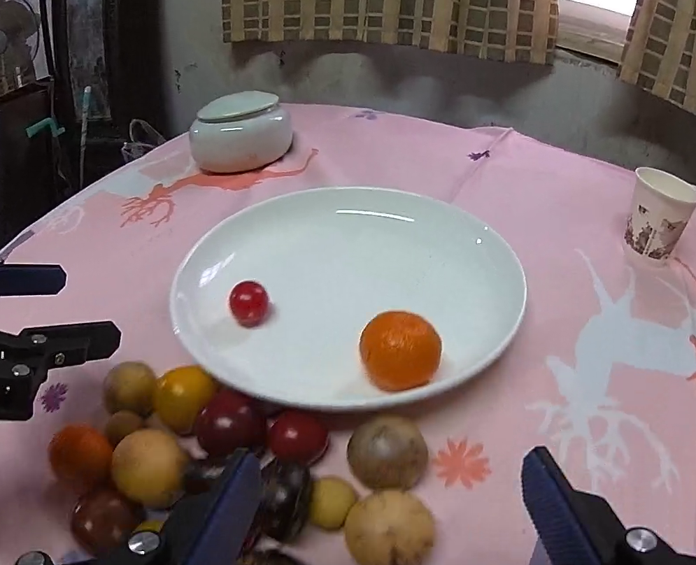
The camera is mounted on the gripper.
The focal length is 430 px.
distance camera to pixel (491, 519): 0.19 m
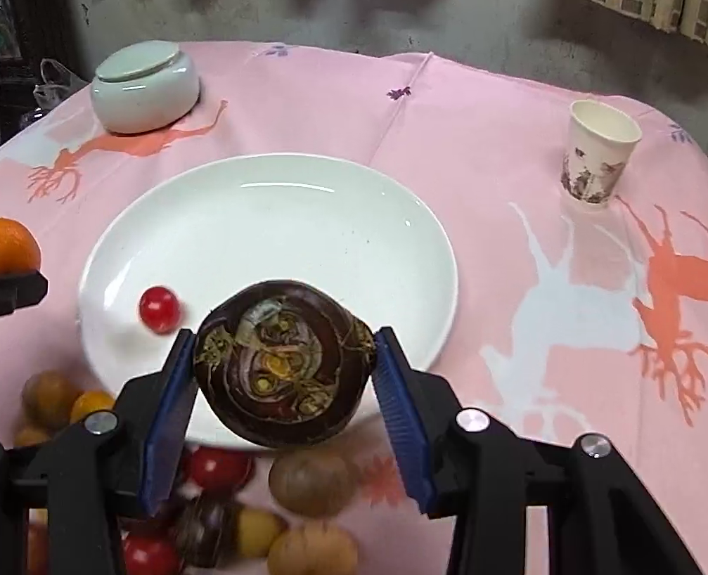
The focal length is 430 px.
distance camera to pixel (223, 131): 0.43 m
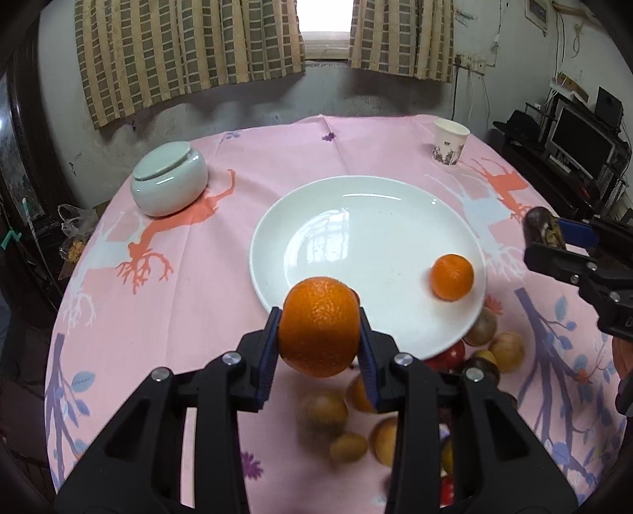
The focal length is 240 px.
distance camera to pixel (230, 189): 0.36 m
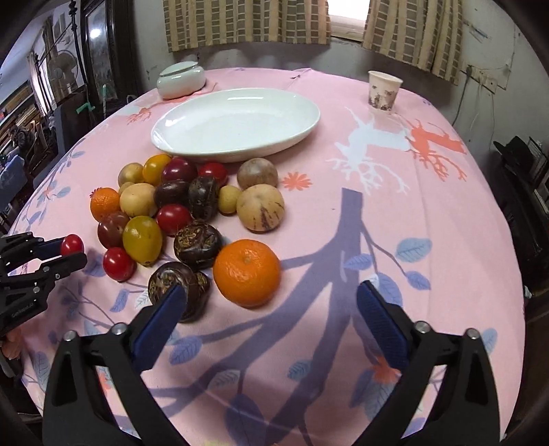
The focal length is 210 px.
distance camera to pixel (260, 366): 0.12 m
